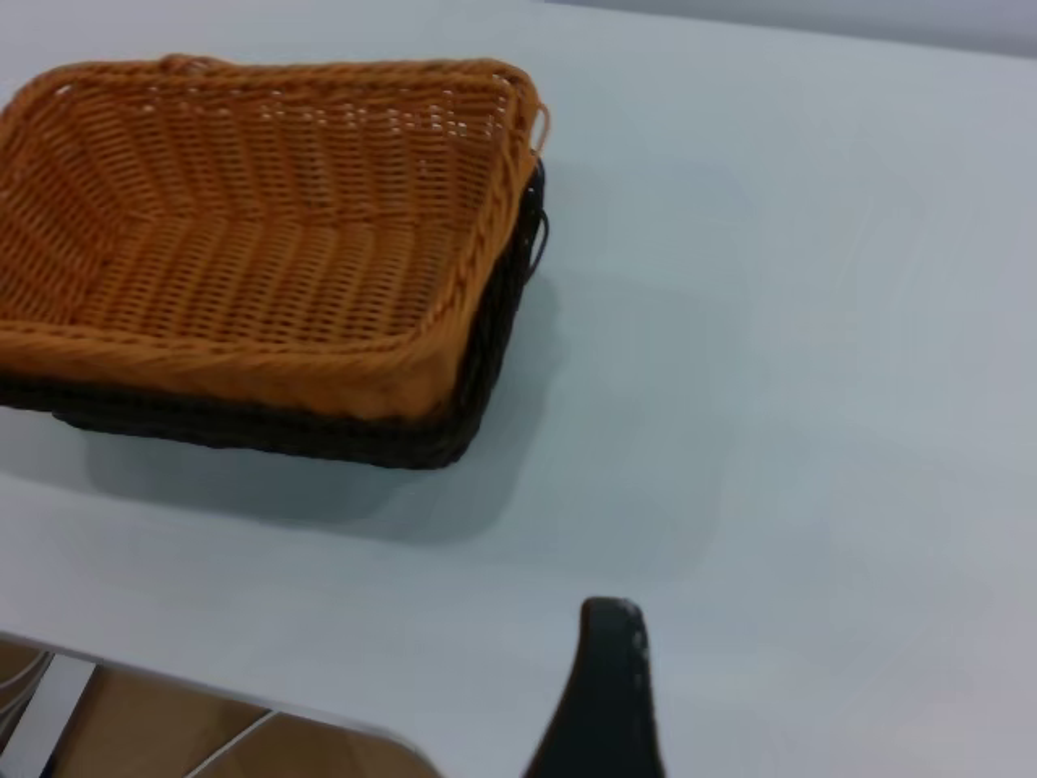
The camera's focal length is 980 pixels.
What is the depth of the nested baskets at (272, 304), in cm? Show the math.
Physical size ~ 21.4 cm
Opposite edges: (271, 451), (275, 67)
Apparent size = sqrt((275 - 271)**2 + (451 - 67)**2) = 384 px
Depth = focal length * physical size / apparent size = 980 * 21.4 / 384 = 54.6 cm
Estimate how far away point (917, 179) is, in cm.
63.2
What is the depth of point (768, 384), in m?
0.555
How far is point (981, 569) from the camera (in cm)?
48.7
